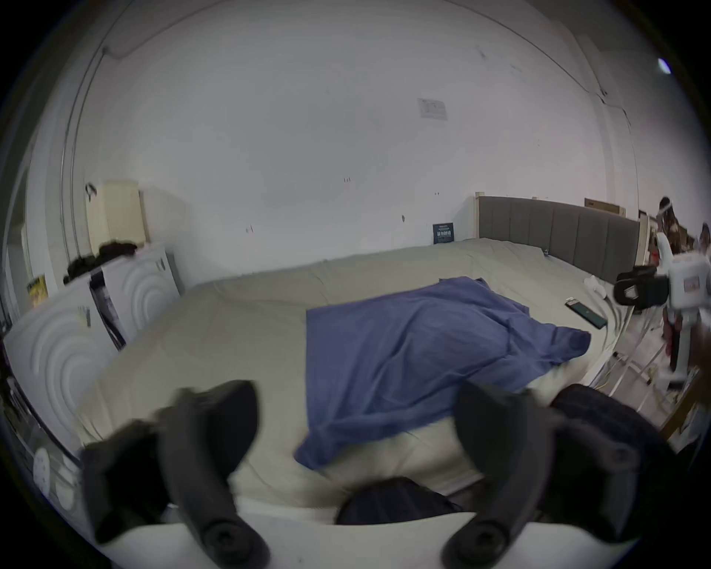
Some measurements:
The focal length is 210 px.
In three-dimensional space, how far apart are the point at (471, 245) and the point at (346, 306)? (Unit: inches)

38.3 inches

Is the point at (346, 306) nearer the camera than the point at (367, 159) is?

yes

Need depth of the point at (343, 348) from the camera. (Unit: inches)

17.9 inches

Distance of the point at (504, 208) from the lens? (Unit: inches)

41.1 inches

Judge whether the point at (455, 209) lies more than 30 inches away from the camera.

yes

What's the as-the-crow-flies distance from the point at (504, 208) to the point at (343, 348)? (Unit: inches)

50.5 inches

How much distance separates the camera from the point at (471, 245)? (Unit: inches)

46.0 inches

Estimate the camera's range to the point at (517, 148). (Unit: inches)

48.8 inches

